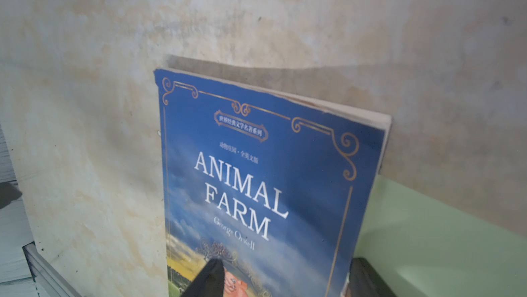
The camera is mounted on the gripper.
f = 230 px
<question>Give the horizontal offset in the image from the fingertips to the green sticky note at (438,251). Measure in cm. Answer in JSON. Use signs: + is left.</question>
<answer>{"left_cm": -6.5}</answer>
